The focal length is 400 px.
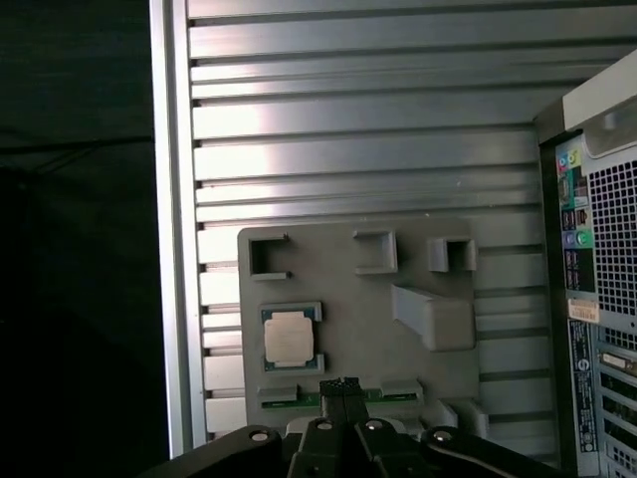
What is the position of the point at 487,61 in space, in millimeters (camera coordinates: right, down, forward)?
(167, -178, 383)

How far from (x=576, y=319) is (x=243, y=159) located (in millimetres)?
337

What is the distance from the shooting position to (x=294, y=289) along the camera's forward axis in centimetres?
37.0

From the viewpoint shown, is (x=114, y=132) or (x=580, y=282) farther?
(x=114, y=132)

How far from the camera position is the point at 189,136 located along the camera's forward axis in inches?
14.96

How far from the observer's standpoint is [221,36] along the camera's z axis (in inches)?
15.12

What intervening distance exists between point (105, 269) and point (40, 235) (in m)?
0.230

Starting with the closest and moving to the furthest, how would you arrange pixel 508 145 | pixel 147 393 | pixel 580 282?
pixel 580 282 → pixel 508 145 → pixel 147 393

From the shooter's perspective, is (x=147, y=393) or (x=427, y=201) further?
(x=147, y=393)

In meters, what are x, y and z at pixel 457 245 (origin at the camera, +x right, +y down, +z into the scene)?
(0.125, 0.002, 0.351)

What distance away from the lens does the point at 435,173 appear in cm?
38.0

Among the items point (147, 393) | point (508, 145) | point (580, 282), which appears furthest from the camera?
point (147, 393)

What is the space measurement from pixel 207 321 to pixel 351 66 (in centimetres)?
28.3

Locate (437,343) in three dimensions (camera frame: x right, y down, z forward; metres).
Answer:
(0.070, 0.058, 0.229)

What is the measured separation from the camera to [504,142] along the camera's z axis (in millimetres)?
380

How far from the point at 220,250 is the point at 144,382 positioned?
1.045 m

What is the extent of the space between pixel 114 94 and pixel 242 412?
1.227 metres

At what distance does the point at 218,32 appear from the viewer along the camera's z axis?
0.384 m

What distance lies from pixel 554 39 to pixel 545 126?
0.349ft

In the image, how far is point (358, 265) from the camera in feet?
1.214

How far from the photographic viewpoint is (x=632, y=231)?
28.0 centimetres

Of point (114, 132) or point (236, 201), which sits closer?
point (236, 201)

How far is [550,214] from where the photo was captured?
0.360 metres
